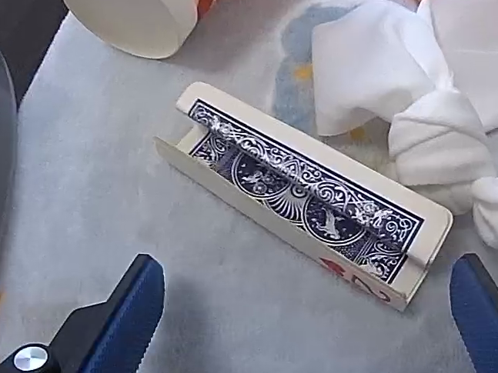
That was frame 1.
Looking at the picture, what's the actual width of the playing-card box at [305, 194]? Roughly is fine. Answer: 3 cm
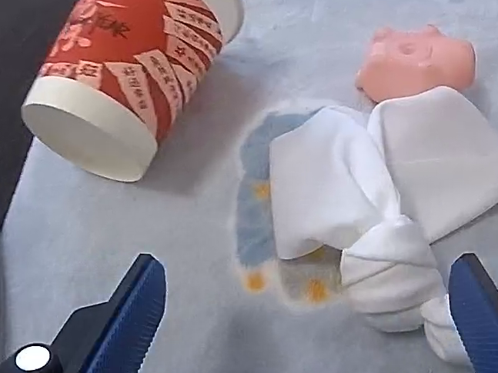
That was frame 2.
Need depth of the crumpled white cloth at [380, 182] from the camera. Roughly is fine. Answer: 14 cm
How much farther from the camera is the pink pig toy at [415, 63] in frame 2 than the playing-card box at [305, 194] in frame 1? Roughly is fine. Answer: 5 cm
